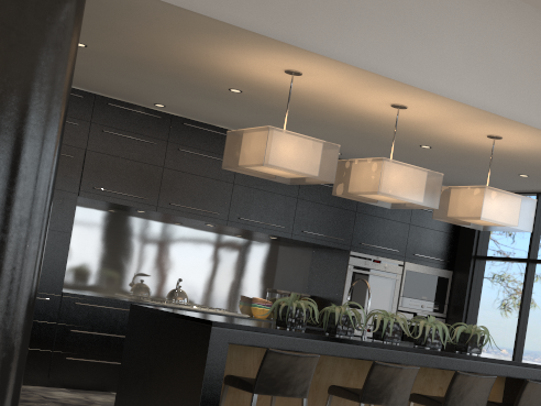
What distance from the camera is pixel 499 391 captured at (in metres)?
7.46

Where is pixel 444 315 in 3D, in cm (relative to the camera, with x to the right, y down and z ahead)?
(191, 123, 1046)

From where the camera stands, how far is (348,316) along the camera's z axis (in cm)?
632

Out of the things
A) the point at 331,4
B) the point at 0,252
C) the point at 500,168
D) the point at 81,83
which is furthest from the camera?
the point at 500,168

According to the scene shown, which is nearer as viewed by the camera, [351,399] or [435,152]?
[351,399]

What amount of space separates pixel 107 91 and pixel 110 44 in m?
1.74

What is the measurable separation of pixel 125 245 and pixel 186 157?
1.10 meters

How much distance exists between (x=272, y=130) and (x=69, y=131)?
9.27 feet

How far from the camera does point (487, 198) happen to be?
23.0 feet

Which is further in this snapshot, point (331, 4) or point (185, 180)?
point (185, 180)

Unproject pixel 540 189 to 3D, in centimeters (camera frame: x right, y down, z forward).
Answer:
(270, -14, 959)

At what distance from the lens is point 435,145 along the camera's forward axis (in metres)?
8.19

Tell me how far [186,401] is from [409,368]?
1457 millimetres

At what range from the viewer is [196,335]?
223 inches

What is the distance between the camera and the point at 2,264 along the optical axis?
16.3 feet

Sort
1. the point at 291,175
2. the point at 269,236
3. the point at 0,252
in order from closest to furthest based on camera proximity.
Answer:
the point at 0,252 → the point at 291,175 → the point at 269,236

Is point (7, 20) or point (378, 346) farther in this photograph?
point (378, 346)

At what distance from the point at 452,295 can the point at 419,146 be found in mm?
2667

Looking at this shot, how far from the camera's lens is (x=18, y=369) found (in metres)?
5.06

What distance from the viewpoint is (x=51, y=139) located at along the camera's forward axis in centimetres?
514

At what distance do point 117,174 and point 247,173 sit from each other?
2.27 meters

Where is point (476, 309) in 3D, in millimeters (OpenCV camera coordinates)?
(2216, 1144, 10256)

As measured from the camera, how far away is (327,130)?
8.35 meters
